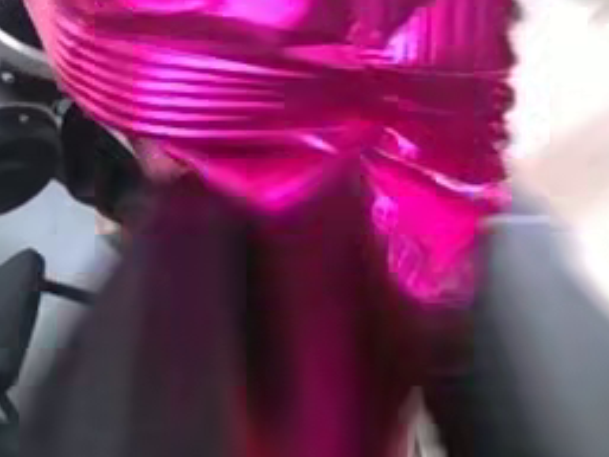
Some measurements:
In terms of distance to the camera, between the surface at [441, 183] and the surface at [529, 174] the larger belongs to the surface at [529, 174].
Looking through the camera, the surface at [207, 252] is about 76mm away.
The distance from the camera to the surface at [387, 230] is 81mm.
